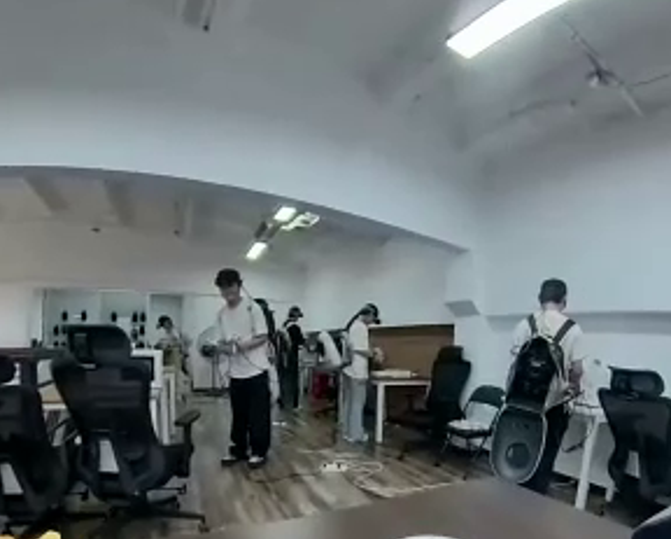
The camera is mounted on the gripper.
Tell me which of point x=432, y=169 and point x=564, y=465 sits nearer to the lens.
Point x=564, y=465.

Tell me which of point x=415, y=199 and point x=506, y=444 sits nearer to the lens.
Point x=506, y=444.

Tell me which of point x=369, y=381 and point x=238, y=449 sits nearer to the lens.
Point x=238, y=449.

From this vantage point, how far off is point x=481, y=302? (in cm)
~314 centimeters.

